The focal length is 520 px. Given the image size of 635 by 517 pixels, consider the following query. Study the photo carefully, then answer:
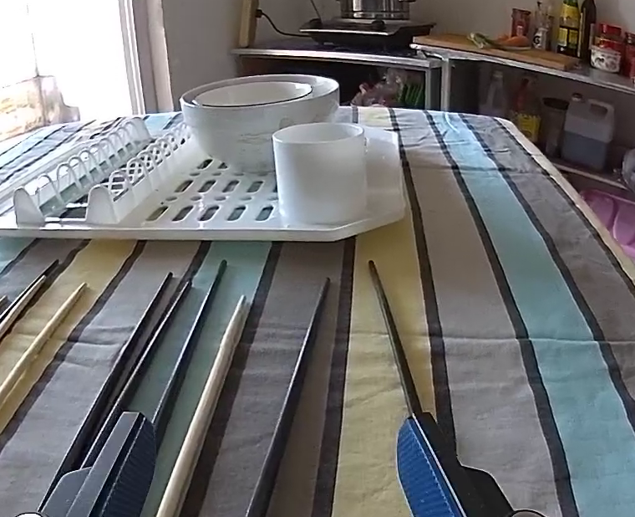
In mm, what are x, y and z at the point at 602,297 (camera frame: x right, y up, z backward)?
(194, -23, -310)

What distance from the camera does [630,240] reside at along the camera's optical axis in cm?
121.0

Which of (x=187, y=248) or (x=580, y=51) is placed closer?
(x=187, y=248)

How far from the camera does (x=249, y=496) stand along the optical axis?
188 millimetres

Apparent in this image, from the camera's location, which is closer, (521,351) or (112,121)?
(521,351)

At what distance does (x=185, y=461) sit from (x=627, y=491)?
19.5 cm

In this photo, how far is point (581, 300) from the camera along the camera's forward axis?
30.7 cm

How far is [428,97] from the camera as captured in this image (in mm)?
1394

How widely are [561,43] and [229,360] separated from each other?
163.3 centimetres

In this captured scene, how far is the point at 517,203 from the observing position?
0.441 m

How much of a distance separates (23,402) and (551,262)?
1.157ft

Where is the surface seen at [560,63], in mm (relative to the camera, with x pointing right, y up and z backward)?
(628, 503, -1152)

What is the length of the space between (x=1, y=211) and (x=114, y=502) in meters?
0.441

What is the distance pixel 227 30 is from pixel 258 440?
1.666 metres

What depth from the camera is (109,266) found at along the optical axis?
350mm

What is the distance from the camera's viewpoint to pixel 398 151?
19.97 inches

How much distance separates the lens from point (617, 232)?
125.0 cm

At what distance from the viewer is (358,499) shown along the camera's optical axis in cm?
18.9

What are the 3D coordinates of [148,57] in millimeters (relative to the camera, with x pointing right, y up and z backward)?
(-529, 655, -1506)

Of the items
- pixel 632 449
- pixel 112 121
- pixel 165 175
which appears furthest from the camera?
pixel 112 121

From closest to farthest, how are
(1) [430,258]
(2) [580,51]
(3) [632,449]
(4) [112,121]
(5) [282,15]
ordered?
(3) [632,449]
(1) [430,258]
(4) [112,121]
(2) [580,51]
(5) [282,15]

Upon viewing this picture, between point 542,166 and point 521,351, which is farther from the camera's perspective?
point 542,166

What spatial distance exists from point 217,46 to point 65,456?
1.642 meters
